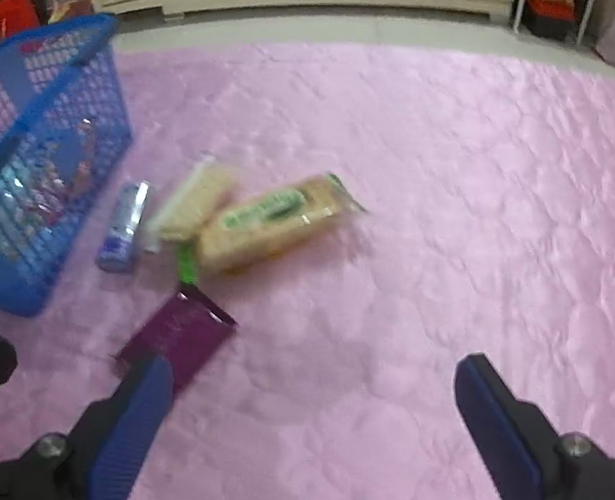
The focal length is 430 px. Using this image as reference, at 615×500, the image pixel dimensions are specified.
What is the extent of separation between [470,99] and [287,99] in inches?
7.50

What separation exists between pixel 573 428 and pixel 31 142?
0.399 meters

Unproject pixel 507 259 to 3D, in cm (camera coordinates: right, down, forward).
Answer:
(14.7, 0.7, 29.0)

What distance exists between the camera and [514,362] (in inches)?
9.64

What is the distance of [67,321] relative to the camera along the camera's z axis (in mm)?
276

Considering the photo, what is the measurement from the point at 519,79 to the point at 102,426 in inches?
20.14

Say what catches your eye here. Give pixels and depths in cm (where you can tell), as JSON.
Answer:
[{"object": "green-labelled cracker pack", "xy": [269, 223], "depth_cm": 29.0}, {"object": "blue packet", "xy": [123, 223], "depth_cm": 30.5}, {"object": "purple packet", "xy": [182, 335], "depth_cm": 26.1}, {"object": "clear cracker pack", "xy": [192, 202]}, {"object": "pink quilted cover", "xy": [450, 188], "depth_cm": 33.3}]

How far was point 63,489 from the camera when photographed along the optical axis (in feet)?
0.204

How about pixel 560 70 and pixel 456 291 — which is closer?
pixel 456 291

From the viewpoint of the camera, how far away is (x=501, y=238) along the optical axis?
302 mm

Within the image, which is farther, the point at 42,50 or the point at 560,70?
the point at 560,70

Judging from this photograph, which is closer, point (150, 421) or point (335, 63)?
point (150, 421)

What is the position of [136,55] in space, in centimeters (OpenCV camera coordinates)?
(-23.3, -26.3, 50.3)

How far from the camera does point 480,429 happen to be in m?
0.092

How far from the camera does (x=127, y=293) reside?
0.950ft

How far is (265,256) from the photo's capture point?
0.302 metres

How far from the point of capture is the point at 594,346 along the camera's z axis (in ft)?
0.798

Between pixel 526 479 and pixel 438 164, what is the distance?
0.314 metres
